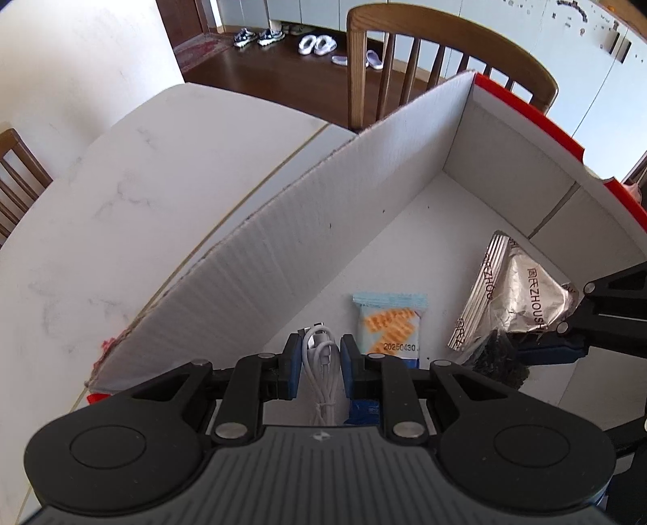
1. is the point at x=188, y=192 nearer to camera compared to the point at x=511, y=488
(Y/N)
N
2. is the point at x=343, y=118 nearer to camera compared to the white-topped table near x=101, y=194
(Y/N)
N
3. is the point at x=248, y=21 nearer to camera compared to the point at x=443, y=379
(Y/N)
N
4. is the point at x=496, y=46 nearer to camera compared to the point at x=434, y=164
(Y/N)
N
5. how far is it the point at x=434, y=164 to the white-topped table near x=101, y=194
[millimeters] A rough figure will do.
336 mm
